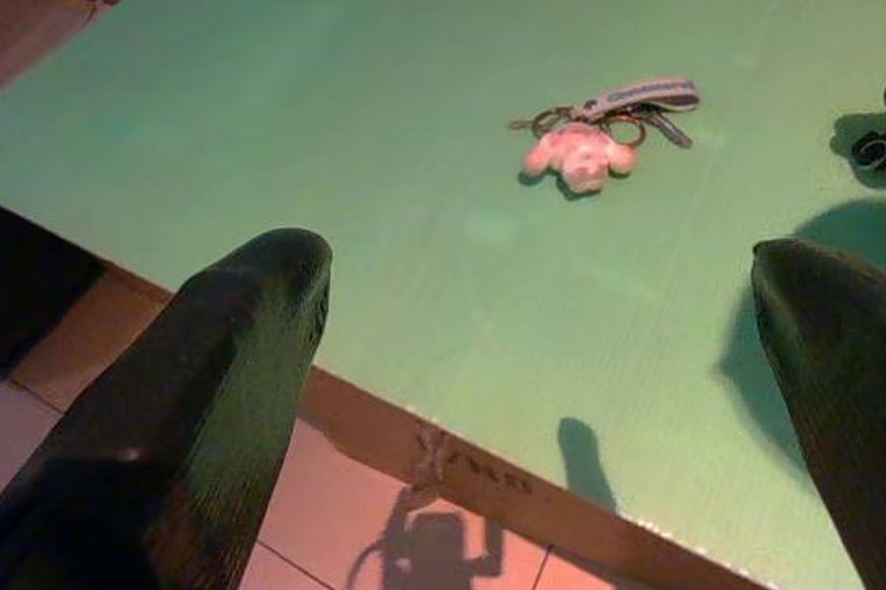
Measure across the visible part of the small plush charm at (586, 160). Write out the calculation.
True size ≈ 4.3 cm
Endpoints: (539, 142), (621, 174)
Size in the image = sqrt((621 - 539)^2 + (174 - 142)^2) = 88 px
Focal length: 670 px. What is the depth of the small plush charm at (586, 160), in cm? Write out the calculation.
Depth = focal length * true size / size in the image = 670 * 4.3 / 88 = 32.7 cm
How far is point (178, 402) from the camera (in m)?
0.06
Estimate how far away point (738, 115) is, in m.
0.34
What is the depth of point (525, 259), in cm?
30.4
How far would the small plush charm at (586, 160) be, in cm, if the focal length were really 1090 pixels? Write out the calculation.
Depth = focal length * true size / size in the image = 1090 * 4.3 / 88 = 53.3 cm
